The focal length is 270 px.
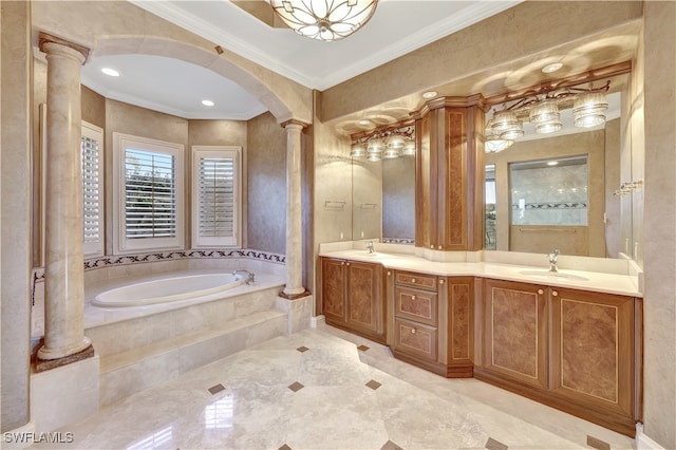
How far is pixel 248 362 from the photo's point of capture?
102 inches

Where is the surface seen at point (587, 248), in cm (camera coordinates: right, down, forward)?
(211, 20, 232)

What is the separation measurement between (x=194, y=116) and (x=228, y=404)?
4.08 meters

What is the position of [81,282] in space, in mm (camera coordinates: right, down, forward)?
(-1776, 399, 1906)

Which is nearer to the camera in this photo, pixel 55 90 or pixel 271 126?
pixel 55 90

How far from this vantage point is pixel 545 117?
2.25m

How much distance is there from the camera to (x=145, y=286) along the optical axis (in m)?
3.49

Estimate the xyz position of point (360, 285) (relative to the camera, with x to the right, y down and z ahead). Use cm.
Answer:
(26, 68, 309)

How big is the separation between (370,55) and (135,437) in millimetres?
3576

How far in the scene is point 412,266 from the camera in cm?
263

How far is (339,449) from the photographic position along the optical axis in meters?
1.59

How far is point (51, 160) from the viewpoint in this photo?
1787 mm

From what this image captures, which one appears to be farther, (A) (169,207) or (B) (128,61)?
(A) (169,207)

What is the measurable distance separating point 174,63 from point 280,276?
2.82 meters

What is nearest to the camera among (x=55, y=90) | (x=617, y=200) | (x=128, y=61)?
(x=55, y=90)

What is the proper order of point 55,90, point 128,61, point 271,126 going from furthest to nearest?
1. point 271,126
2. point 128,61
3. point 55,90

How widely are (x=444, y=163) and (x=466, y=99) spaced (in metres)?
0.63

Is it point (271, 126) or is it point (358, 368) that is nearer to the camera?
point (358, 368)

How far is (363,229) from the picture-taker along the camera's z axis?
384cm

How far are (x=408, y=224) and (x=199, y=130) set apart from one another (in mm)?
3580

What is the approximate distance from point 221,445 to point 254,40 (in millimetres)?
3168

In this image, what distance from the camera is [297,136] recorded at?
3303 millimetres

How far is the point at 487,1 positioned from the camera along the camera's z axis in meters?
2.08
